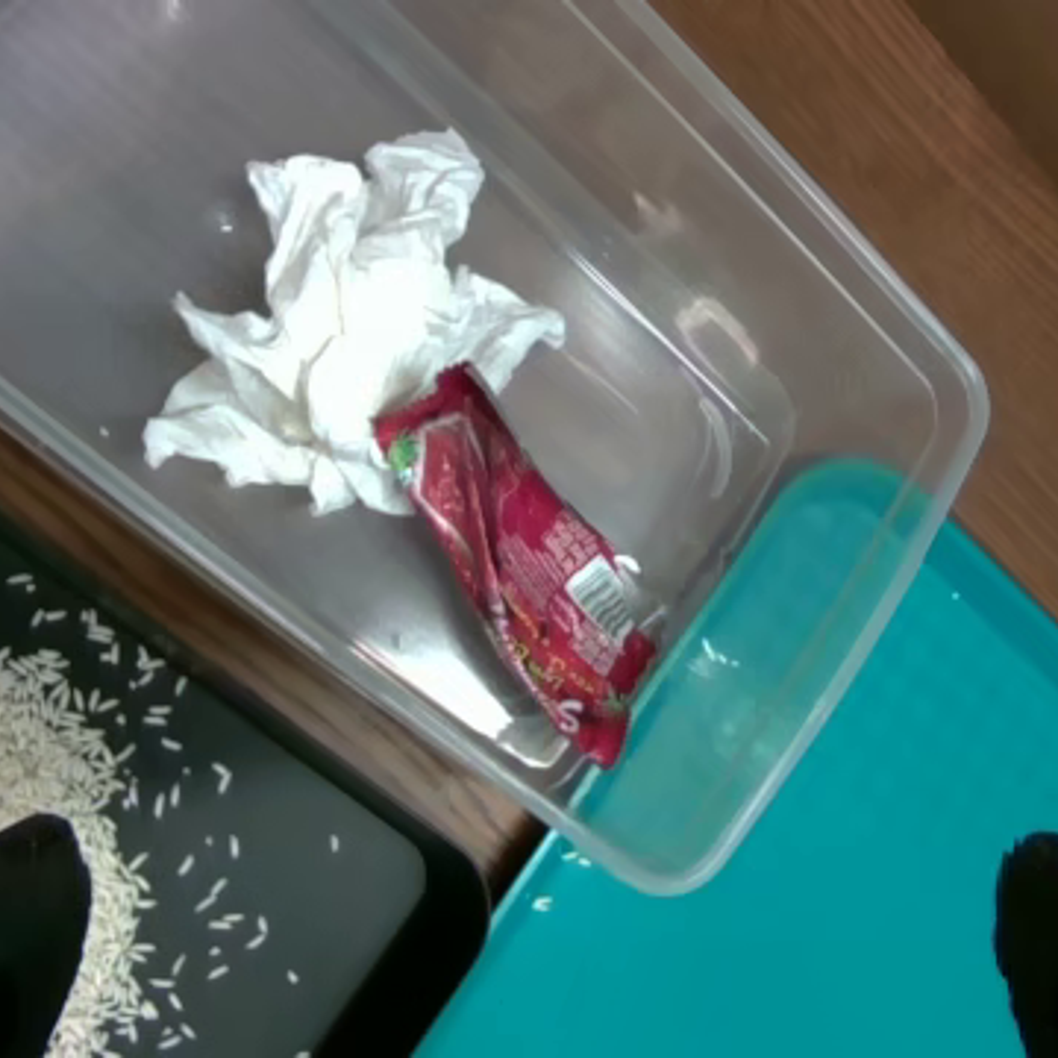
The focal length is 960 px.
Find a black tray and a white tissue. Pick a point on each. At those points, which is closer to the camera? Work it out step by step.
Black tray: pixel (371, 909), depth ≈ 31.6 cm
White tissue: pixel (377, 318), depth ≈ 27.5 cm
Comparison: 27.5 < 31.6
Closer to the camera: white tissue
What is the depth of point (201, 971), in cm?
29.6
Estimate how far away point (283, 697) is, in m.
0.312
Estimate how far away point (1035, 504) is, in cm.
43.6
